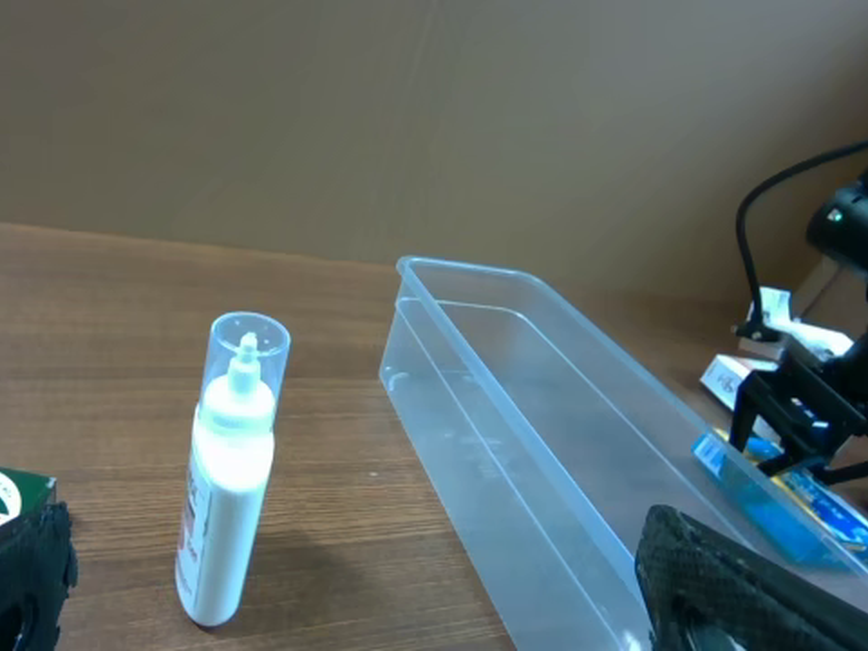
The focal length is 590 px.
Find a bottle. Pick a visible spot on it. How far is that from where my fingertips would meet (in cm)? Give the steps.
Where the fingertips would meet: pixel (353, 535), depth ≈ 9.5 cm
Bottle: pixel (232, 449), depth ≈ 21.5 cm
Forward = object depth - fingertip depth = 21.5 - 9.5 = 12.0 cm
Right of the fingertips ≈ -4.6 cm
Down from the fingertips ≈ 1.1 cm
Total distance = sqrt(forward^2 + right^2 + down^2) = sqrt(12.0^2 + (-4.6)^2 + 1.1^2) = 12.9 cm
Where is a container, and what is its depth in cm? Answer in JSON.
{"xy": [561, 481], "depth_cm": 26.0}
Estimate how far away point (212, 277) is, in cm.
55.0
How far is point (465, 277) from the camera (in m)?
0.457
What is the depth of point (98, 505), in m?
0.302
